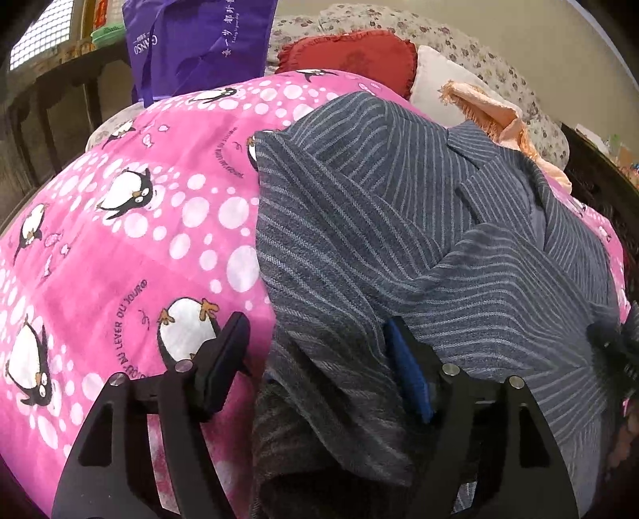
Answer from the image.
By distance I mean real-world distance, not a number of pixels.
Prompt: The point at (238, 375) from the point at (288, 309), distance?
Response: 0.037m

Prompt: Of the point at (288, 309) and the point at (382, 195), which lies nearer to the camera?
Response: The point at (288, 309)

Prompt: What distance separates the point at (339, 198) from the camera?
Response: 0.116m

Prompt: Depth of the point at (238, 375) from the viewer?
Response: 0.093m

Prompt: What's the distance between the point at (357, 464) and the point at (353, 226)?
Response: 0.102m

